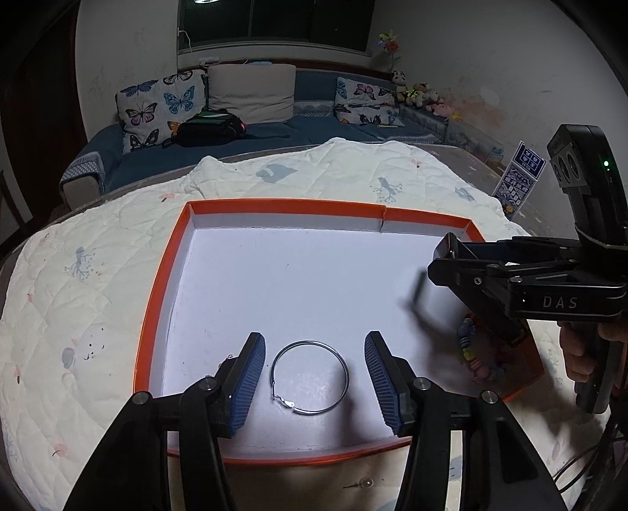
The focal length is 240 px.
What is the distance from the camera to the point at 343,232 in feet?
0.74

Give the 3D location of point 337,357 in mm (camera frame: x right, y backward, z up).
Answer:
(15, -153, -55)

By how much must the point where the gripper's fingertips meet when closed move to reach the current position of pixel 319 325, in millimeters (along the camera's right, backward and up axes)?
(4, -35, -1)

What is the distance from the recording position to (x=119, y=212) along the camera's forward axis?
0.709 feet

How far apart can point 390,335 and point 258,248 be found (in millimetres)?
127

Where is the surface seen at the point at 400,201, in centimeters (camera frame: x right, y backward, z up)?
(10.5, -27.5, 8.8)

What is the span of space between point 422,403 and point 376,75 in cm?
268.4

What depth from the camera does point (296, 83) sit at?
137.1 centimetres

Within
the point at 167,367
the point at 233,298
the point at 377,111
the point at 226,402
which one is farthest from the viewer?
the point at 377,111

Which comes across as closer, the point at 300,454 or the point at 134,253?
the point at 300,454

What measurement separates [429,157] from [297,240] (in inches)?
14.24

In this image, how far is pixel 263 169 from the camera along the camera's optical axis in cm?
28.6

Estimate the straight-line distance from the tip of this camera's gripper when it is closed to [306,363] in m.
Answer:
0.03

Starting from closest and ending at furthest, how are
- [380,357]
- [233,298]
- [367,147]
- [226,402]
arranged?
[226,402] → [380,357] → [233,298] → [367,147]

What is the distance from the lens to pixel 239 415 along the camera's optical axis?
0.07m

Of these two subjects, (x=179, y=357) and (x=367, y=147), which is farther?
(x=367, y=147)

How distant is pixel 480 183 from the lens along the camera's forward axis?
0.41 metres

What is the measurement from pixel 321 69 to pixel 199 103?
111.8cm

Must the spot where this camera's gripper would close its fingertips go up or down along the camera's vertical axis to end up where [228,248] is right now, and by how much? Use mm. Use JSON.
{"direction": "up", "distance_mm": 56}

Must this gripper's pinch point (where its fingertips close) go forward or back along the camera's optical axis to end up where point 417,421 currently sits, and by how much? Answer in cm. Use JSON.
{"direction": "back", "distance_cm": 7.2}

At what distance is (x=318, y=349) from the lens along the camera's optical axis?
154 millimetres

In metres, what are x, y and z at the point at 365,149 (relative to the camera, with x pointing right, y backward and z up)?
(0.085, -0.360, 0.207)

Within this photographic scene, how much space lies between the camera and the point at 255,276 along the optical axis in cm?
18.3

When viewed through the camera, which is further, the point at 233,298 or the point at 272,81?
the point at 272,81

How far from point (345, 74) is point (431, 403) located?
221.7 centimetres

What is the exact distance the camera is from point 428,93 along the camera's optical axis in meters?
1.51

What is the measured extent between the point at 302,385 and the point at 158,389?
9.3 cm
